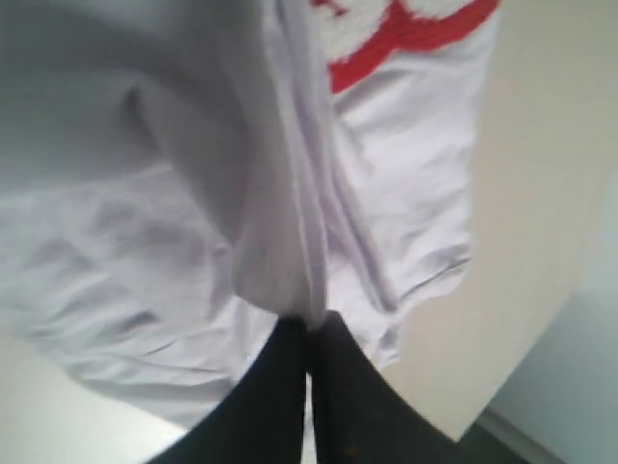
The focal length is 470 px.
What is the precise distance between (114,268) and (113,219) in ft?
0.055

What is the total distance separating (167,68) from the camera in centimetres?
13.2

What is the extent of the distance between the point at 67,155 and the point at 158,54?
0.036m

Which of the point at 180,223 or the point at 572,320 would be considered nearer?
the point at 180,223

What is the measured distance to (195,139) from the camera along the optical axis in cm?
14.3

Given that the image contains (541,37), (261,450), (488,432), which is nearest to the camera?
(261,450)

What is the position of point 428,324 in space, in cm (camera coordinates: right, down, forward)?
(9.3, 8.8, 37.3)

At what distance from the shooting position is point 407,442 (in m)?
0.066

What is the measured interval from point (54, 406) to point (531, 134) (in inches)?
12.90

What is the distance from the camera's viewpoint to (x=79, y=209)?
13.8 centimetres

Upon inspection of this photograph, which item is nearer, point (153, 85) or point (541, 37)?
point (153, 85)

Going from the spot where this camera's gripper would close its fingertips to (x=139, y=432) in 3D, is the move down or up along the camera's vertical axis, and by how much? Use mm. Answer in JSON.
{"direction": "down", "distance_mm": 62}

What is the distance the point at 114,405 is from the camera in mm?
186

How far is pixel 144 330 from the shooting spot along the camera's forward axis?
0.550 ft

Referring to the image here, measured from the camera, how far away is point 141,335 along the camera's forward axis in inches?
6.62

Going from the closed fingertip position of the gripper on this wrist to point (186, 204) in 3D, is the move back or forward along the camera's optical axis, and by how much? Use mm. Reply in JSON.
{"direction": "forward", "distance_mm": 36}

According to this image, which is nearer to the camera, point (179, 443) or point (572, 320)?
point (179, 443)

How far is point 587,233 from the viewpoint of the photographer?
23.08 inches

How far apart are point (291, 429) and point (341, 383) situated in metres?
0.014

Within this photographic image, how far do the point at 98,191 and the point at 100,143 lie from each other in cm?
1.5

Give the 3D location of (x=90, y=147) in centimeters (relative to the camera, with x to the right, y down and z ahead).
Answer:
(-5.9, -1.7, 13.0)

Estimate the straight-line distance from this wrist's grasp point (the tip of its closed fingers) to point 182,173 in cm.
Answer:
6.3

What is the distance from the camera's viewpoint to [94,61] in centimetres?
12.1

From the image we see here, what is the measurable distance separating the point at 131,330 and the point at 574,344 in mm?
787

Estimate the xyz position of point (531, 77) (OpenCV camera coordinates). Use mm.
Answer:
(140, -84, 301)

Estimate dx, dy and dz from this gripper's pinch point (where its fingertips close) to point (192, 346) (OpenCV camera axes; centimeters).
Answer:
(-4.4, 2.0, 6.5)

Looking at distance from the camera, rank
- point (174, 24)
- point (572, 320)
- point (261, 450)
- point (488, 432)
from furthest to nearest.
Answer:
point (488, 432) > point (572, 320) > point (174, 24) > point (261, 450)
